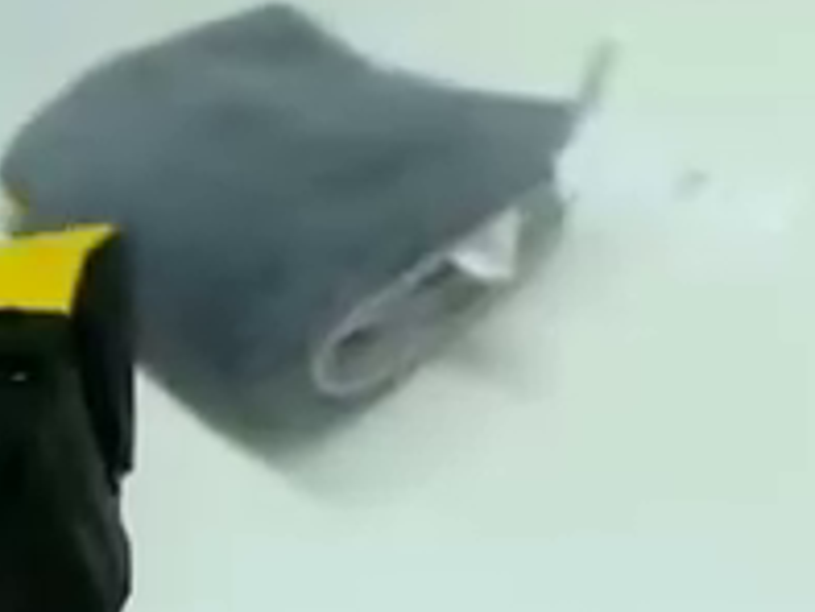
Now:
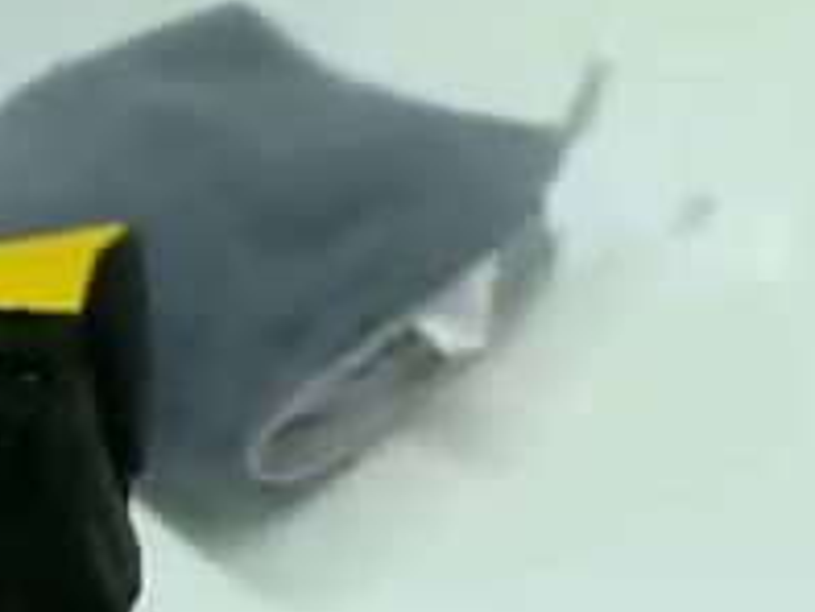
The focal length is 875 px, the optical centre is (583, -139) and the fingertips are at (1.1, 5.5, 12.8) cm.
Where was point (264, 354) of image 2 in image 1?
[330, 272]
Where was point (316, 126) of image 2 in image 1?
[355, 103]
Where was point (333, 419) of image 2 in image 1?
[381, 339]
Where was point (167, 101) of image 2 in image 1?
[222, 82]
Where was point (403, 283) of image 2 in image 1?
[440, 224]
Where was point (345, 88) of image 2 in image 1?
[378, 74]
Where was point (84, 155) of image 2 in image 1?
[158, 128]
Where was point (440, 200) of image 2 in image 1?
[469, 158]
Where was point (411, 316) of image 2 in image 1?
[448, 251]
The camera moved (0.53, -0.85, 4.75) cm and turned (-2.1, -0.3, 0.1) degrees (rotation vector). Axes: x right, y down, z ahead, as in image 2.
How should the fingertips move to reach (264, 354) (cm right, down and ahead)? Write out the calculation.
Same point in image 1: (330, 272)
Lens distortion: too large to triangulate
Depth ~ 17.0 cm
Right of the camera ~ -7.4 cm
Down from the camera ~ 11.4 cm
Offset = (right, down, depth) - fingertips = (-7.4, 11.4, 17.0) - (1.1, 5.5, 12.8) = (-8.5, 5.9, 4.2) cm
Between the fingers? no
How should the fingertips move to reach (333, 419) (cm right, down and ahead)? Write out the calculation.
Same point in image 1: (381, 339)
Lens distortion: too large to triangulate
Depth ~ 18.2 cm
Right of the camera ~ -6.3 cm
Down from the camera ~ 14.1 cm
Offset = (right, down, depth) - fingertips = (-6.3, 14.1, 18.2) - (1.1, 5.5, 12.8) = (-7.4, 8.6, 5.4) cm
Between the fingers? no
